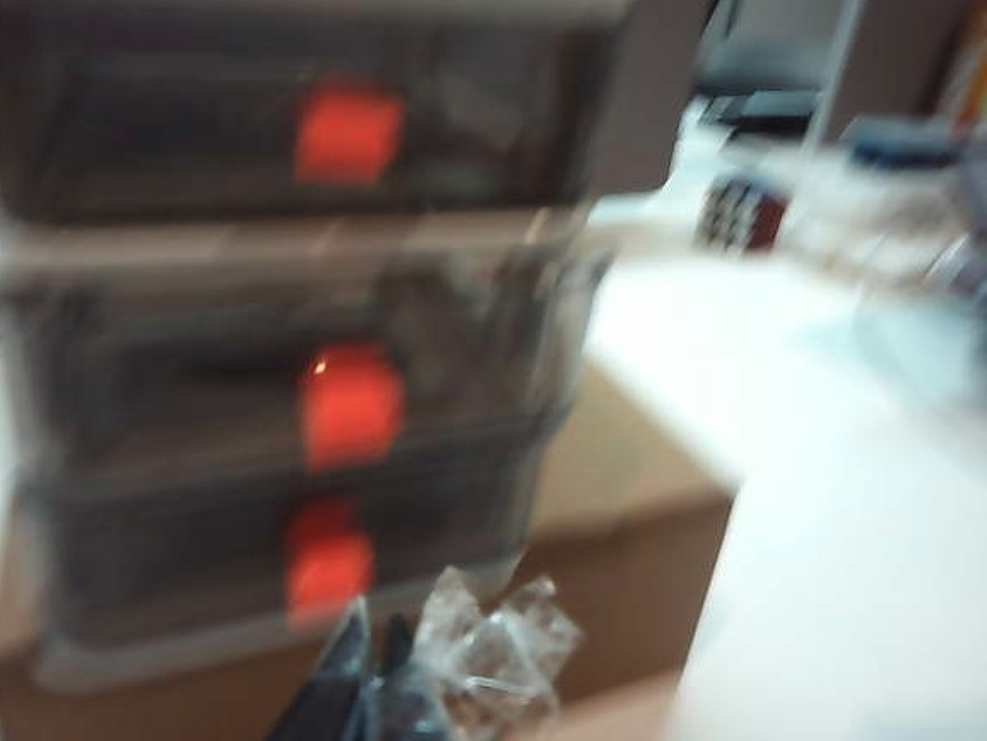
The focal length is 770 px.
Question: how far ahead of the gripper tips is the top tier along its axis
Measure in centimeters. Roughly is fine. Reply in plain English.
Answer: It's 8cm.

Question: do i go right to grab the top tier?
Answer: nope

Question: need the TCP aimed at the top tier, camera frame up or down? Reply in plain English.
Answer: Up from the camera's view.

